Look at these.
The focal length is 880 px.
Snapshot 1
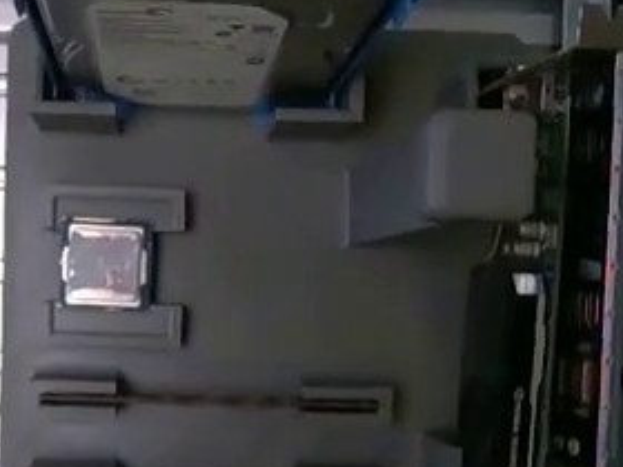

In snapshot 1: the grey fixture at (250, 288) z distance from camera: 36.7 cm
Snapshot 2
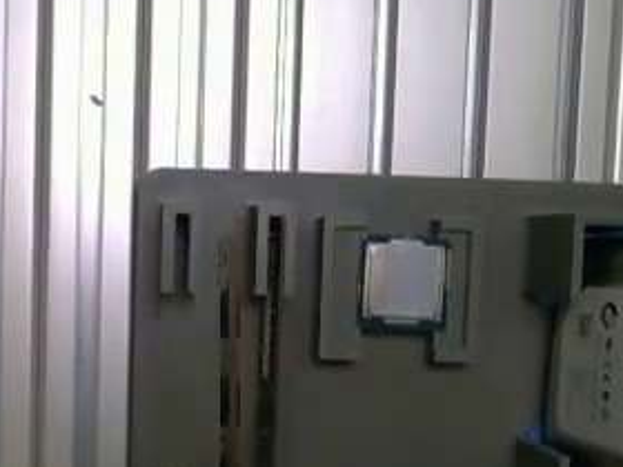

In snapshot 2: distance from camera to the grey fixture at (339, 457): 36.0 cm
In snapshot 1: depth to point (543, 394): 31.1 cm
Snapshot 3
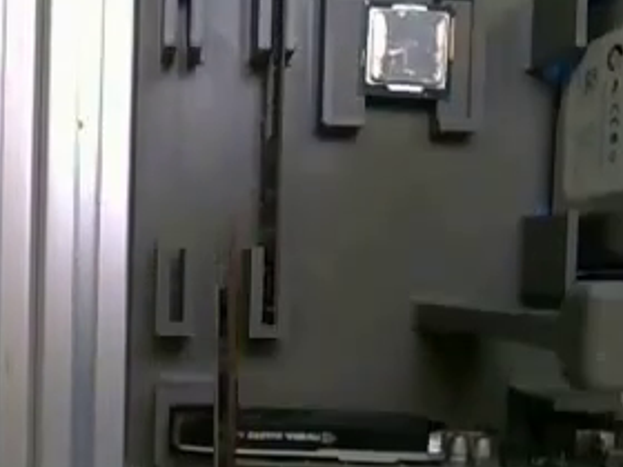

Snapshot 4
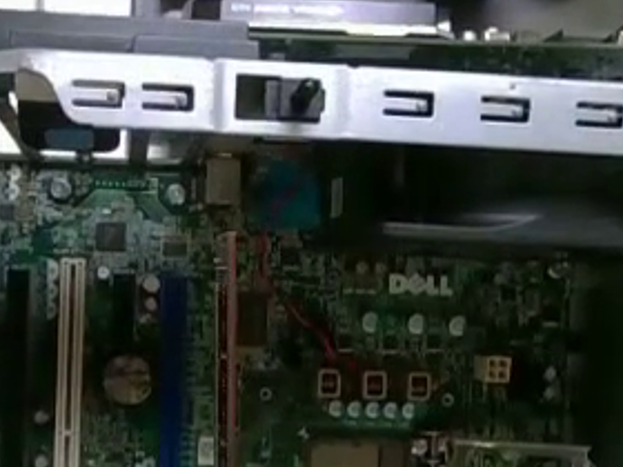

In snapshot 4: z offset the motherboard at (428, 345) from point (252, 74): 16.6 cm
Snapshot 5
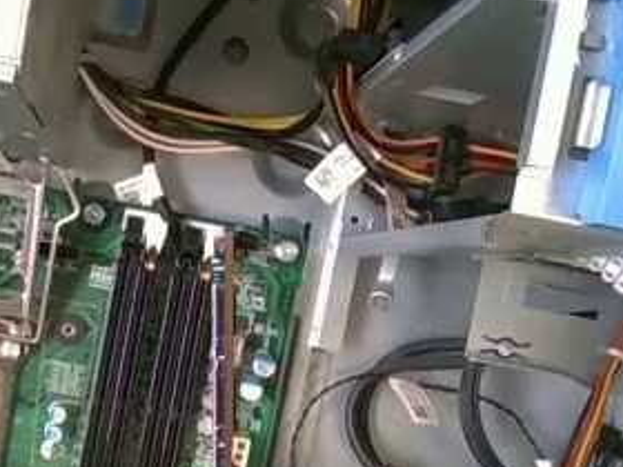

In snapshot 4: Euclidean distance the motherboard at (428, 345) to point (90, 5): 19.6 cm
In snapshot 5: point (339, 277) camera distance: 33.8 cm
